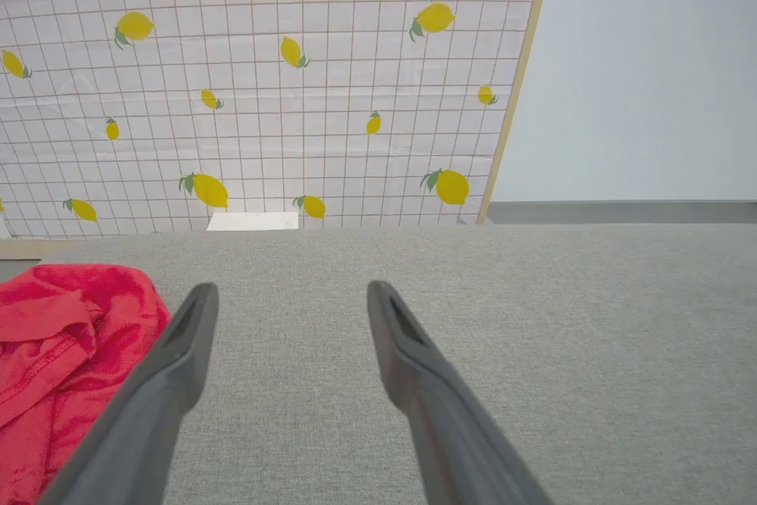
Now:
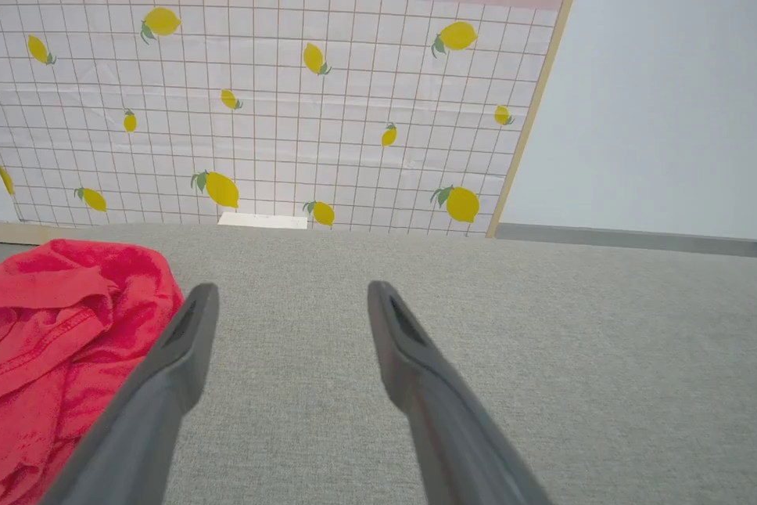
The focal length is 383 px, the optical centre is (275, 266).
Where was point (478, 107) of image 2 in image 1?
[461, 89]
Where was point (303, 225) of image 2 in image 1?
[294, 220]
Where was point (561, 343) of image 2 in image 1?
[547, 331]
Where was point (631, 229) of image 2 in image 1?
[624, 199]
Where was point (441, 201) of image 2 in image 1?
[431, 186]
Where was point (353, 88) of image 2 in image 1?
[333, 79]
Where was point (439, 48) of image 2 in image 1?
[417, 31]
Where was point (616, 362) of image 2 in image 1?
[602, 346]
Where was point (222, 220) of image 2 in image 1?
[212, 222]
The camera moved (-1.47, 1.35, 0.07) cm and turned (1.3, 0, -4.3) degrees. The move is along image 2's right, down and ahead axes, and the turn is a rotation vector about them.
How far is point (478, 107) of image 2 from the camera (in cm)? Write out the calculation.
In image 1: (461, 89)
Lens distortion: small
Without the rotation = (461, 89) rotated by (-1.3, 0, 4.3) degrees = (471, 114)
Parallax in x = 471 − 478 = -7 px, too small to triangulate
Estimated depth ≈ 80.7 cm
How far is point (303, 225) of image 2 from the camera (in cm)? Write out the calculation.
In image 1: (294, 220)
Lens distortion: small
Without the rotation = (294, 220) rotated by (-1.3, 0, 4.3) degrees = (297, 230)
Parallax in x = 297 − 303 = -6 px, too small to triangulate
Estimated depth ≈ 95.1 cm
